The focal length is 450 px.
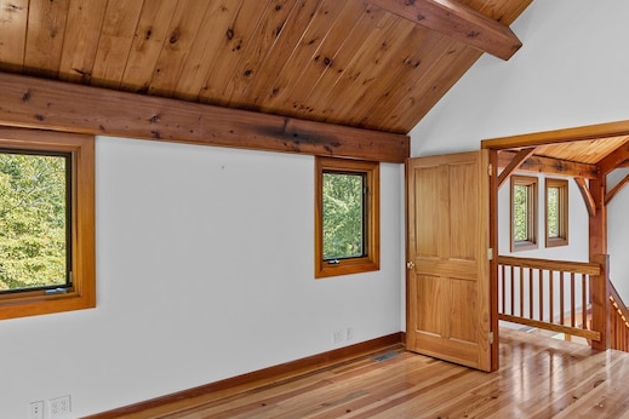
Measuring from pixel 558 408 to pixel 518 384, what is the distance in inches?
19.4

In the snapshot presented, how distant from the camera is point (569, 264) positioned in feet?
15.0

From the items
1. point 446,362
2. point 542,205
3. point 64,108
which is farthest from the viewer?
point 542,205

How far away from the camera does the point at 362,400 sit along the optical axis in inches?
136

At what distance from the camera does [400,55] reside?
3690 mm

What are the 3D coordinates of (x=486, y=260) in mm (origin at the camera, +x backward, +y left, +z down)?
(-3942, -1555, 465)

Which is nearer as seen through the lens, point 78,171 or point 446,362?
point 78,171

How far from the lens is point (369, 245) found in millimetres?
4728

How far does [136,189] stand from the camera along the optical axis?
128 inches

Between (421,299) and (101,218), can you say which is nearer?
(101,218)

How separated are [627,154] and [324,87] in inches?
228

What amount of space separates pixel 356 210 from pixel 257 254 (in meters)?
1.34

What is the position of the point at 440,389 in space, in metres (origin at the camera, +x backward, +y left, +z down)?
(-3.64, -1.05, 1.49)

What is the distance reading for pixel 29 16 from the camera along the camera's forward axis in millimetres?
2500

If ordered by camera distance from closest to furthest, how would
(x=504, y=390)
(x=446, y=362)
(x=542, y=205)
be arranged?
(x=504, y=390) → (x=446, y=362) → (x=542, y=205)

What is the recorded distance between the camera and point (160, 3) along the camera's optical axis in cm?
265

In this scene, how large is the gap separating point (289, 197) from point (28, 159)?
6.32 ft

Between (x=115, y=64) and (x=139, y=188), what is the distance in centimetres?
84

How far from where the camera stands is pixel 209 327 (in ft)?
11.8

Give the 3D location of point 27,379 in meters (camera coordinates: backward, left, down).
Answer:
(-2.87, 1.75, 1.04)

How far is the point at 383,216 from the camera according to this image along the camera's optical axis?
4777 mm

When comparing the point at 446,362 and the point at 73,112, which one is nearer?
the point at 73,112

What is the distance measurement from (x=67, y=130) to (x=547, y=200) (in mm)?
6898
